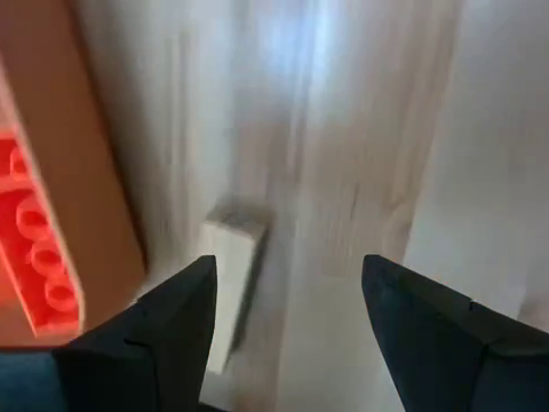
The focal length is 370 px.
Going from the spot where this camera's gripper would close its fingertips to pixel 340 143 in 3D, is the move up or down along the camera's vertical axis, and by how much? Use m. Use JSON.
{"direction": "up", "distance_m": 0.043}

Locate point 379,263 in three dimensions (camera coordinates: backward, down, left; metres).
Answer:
(-0.101, 0.015, -0.028)

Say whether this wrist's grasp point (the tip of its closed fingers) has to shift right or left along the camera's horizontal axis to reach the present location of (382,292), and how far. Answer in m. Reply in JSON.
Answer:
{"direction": "right", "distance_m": 0.023}

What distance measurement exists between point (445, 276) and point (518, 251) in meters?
0.026

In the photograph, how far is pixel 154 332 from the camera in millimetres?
61

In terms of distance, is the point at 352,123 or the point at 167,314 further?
the point at 352,123

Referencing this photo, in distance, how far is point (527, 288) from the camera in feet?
0.461

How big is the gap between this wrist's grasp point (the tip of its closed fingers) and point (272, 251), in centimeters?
5.4

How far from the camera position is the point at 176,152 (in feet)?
0.517

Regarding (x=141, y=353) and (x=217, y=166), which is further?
(x=217, y=166)

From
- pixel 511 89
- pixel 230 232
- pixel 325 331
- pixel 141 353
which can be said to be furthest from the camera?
pixel 325 331

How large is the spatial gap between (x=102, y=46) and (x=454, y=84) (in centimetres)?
13.4

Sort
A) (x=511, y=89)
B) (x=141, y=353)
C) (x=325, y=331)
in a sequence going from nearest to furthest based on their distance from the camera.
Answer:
(x=141, y=353)
(x=511, y=89)
(x=325, y=331)

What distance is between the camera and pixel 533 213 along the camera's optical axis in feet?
0.429

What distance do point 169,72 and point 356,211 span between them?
9.2 cm

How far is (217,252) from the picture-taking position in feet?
0.501

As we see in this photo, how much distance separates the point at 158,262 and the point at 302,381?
94mm

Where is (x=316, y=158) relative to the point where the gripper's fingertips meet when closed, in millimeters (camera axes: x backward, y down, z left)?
(-33, -38, -12)

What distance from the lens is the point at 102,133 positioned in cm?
15.9

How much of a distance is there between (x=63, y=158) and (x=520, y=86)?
159 millimetres

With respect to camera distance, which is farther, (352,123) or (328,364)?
(328,364)

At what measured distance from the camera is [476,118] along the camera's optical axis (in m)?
0.125

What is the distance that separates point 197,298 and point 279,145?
8.0 centimetres

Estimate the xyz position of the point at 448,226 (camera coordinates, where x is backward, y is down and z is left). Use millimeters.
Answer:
(-140, 7, -64)

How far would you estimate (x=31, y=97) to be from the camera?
124 mm

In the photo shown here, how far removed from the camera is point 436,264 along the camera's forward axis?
5.76 inches

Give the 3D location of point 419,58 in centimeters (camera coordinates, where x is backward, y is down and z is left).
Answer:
(-12.3, -4.8, -4.7)
